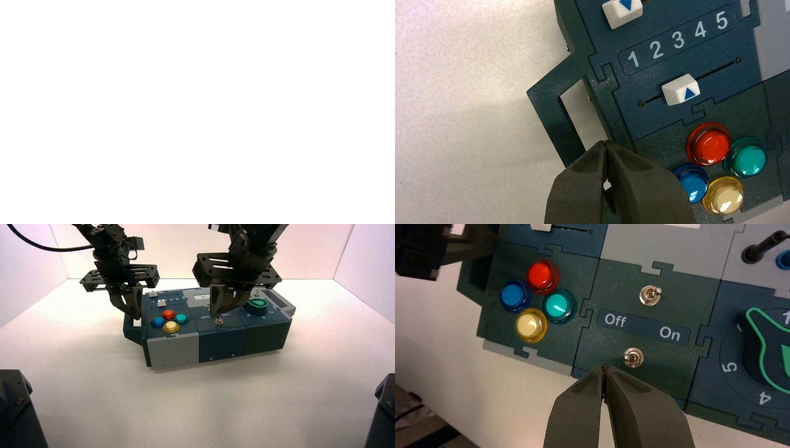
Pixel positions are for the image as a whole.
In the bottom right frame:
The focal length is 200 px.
The distance between the camera and the bottom toggle switch at <632, 357> comes out to 17cm.
Measured across, the bottom toggle switch at <632, 357> comes to 2cm.
